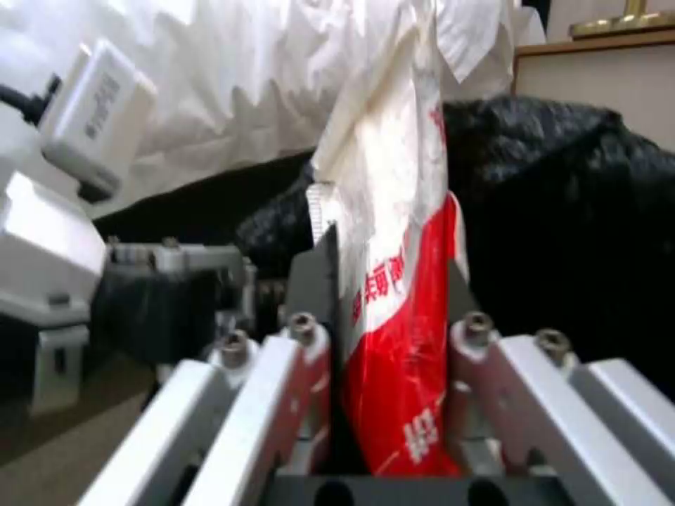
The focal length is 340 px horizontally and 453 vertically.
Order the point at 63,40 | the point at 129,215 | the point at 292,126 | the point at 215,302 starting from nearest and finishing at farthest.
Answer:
the point at 215,302 < the point at 63,40 < the point at 129,215 < the point at 292,126

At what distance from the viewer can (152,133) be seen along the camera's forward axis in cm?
43.2

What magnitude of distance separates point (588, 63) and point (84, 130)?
0.890m

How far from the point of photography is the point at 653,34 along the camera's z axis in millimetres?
627

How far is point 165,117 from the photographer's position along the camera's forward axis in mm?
439

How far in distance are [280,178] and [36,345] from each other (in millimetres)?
509

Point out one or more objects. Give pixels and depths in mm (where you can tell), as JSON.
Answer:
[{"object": "trash bin", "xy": [562, 183], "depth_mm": 166}, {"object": "wooden nightstand", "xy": [598, 71], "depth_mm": 700}, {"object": "red-and-white snack wrapper", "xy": [401, 281]}]

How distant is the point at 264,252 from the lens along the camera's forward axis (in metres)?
0.191

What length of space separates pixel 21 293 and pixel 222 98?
40.5 centimetres

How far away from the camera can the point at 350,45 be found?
0.604m

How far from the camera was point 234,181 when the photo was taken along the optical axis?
1.810ft

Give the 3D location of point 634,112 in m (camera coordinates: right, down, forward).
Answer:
(0.582, -0.209, 0.669)

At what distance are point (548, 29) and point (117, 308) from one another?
4.441 ft

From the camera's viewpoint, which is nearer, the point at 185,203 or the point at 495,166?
the point at 495,166

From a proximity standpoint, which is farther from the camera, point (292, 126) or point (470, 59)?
point (470, 59)

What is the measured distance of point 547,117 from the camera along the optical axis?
17.1cm

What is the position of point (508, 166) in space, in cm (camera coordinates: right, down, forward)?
(8.5, -3.3, 17.1)

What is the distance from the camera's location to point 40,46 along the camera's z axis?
0.366 m
